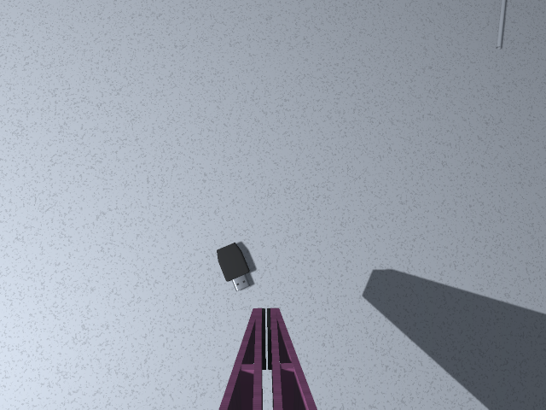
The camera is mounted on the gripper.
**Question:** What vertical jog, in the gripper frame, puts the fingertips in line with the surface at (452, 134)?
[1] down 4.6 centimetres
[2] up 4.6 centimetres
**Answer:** 2

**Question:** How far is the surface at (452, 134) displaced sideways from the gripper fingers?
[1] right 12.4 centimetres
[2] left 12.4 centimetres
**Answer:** 1

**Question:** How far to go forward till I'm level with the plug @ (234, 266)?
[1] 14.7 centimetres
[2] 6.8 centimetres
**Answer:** 2

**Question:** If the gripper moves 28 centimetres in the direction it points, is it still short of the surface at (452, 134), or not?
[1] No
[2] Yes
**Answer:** 1

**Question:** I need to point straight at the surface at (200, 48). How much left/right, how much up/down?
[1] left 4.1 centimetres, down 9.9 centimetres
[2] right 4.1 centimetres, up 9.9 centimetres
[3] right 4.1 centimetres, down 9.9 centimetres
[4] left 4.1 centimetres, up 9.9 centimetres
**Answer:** 4

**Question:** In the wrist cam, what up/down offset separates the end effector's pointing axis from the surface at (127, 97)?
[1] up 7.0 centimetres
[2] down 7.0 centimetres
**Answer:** 1

